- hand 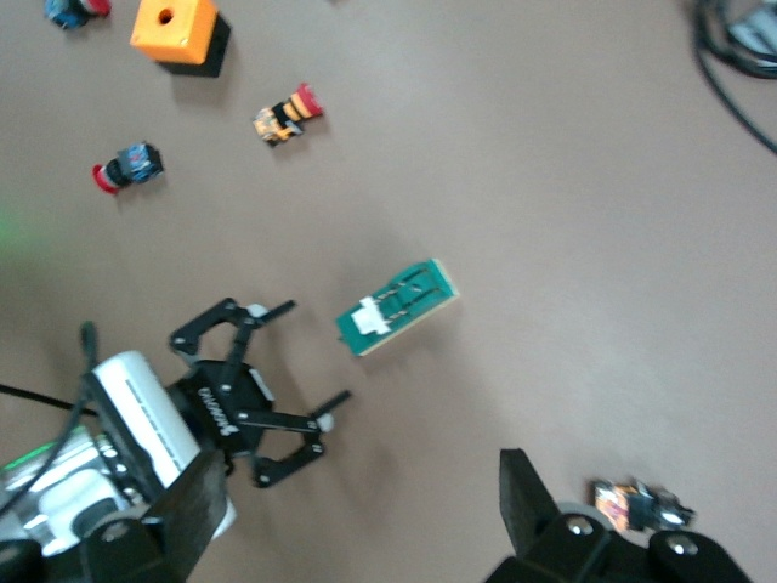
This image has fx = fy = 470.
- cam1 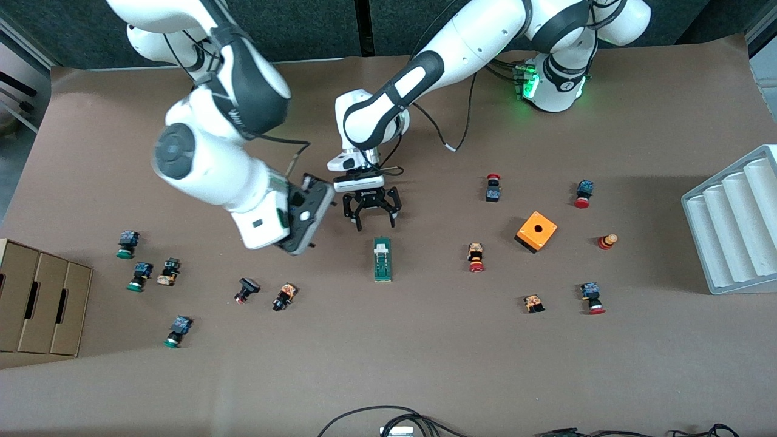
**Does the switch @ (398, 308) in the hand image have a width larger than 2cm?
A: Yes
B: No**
A

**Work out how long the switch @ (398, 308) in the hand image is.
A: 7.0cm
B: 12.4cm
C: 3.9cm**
B

